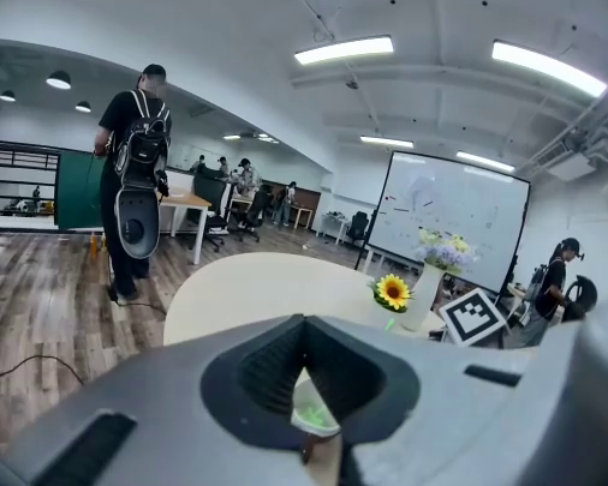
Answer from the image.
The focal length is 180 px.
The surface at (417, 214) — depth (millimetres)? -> 1287 millimetres
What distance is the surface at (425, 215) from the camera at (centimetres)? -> 124.8 centimetres
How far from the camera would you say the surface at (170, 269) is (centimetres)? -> 160.0 centimetres
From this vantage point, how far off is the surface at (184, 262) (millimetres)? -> 1816 millimetres
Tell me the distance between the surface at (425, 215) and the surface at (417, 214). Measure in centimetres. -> 6.7 centimetres
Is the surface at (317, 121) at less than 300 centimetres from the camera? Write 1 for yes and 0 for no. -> 0
